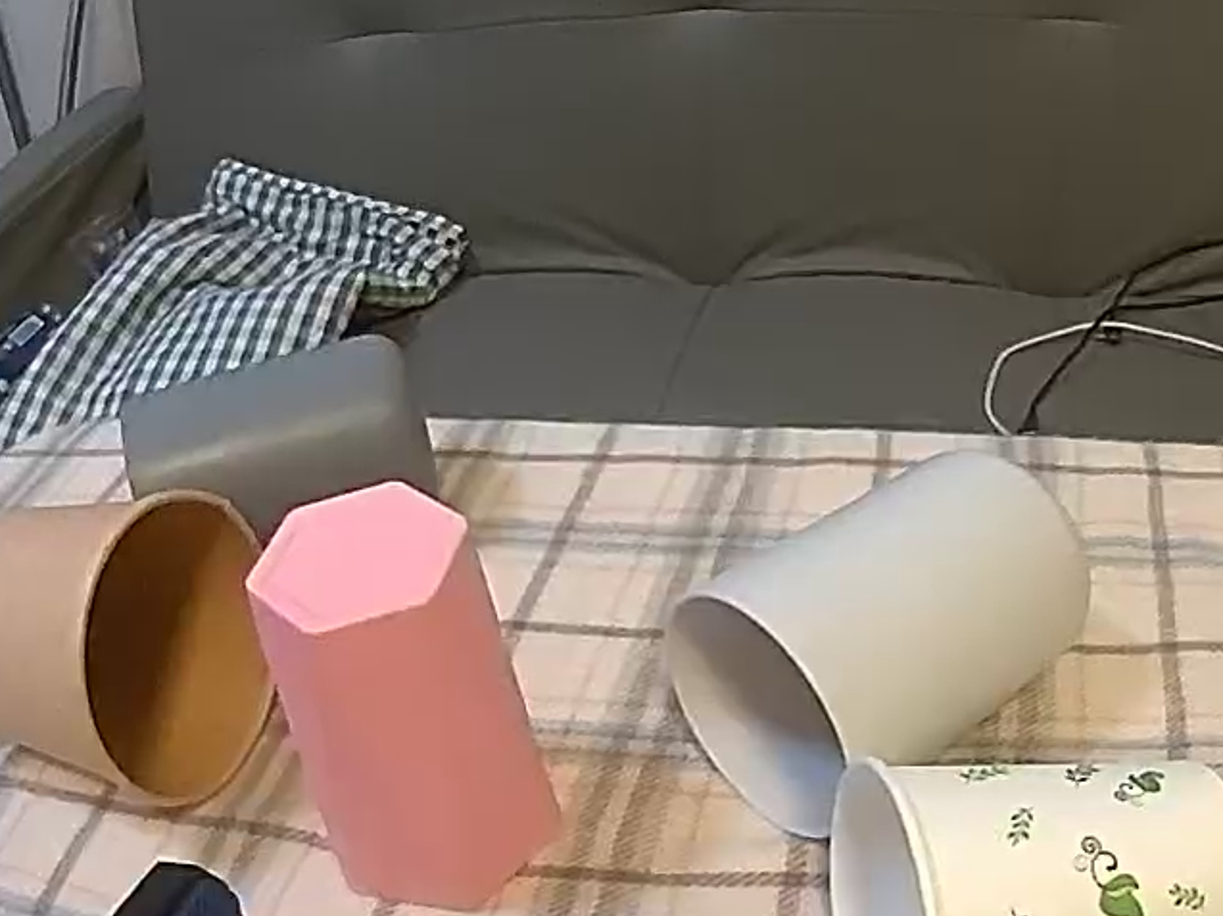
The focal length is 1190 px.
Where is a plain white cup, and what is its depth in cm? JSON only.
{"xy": [876, 628], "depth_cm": 27.5}
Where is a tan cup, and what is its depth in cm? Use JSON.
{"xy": [75, 628], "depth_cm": 26.5}
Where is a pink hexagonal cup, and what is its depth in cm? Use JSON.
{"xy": [375, 611], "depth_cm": 23.8}
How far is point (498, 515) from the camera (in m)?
0.417
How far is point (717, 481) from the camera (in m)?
0.429
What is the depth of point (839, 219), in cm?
95.8
